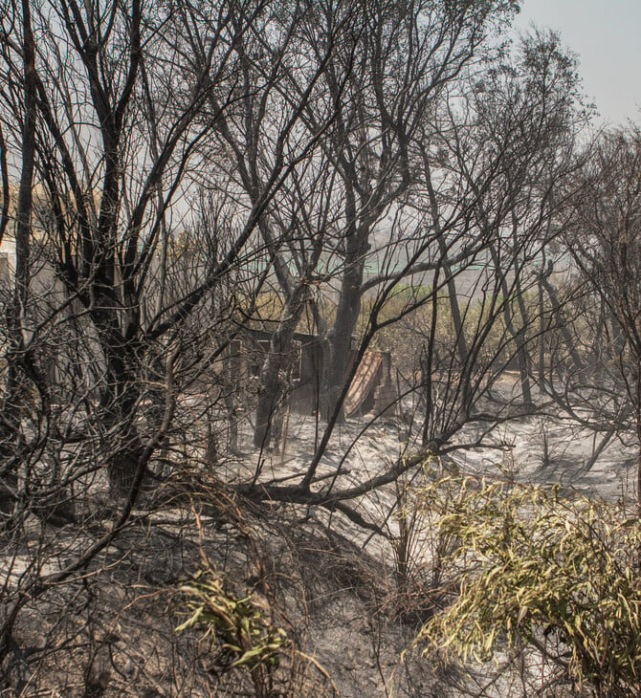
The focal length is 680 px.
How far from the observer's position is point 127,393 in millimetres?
4047

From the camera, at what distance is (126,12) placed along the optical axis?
175 inches

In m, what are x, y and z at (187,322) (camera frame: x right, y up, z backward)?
(-0.80, 0.16, -4.08)

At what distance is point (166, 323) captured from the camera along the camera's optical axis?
4.23 meters

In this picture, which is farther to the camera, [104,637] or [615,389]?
[615,389]

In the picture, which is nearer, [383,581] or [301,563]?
[301,563]

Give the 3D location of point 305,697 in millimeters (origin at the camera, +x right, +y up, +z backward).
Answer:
(-55, -1287, -2502)

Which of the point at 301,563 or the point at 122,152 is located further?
the point at 122,152

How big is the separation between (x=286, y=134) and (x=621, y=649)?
3.36 metres

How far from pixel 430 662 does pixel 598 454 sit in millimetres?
7126

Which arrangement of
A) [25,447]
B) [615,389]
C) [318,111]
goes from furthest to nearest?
[615,389] > [318,111] > [25,447]

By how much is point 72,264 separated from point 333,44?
2.08 m

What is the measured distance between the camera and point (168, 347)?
3.48 metres

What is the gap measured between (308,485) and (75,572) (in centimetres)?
213

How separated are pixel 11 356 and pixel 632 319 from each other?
333 centimetres

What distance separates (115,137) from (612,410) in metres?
8.69

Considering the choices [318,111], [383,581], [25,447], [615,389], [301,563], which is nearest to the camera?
[25,447]

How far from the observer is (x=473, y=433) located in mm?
12836

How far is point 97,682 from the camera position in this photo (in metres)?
2.85

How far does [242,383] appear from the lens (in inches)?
323

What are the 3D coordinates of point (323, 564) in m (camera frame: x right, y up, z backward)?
(0.02, -1.35, -4.25)

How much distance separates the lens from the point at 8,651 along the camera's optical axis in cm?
254

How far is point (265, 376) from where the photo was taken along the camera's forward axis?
821 cm
